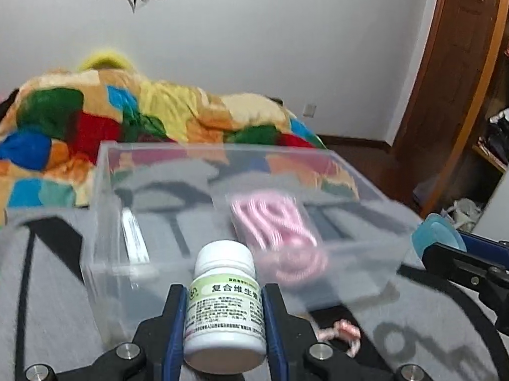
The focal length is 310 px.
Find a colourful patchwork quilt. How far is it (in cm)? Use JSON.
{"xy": [67, 129], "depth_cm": 58.6}
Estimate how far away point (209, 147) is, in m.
0.29
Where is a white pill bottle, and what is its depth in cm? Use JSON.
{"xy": [225, 314], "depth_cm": 9.5}
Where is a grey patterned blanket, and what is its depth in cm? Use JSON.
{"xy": [442, 351], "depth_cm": 20.4}
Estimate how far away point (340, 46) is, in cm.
170.4
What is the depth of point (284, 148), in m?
0.32
